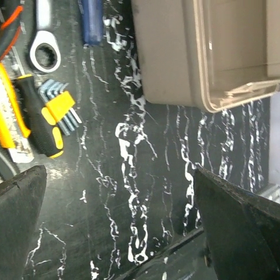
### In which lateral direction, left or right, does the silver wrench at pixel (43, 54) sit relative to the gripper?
left

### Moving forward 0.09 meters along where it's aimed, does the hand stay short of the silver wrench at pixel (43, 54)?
yes

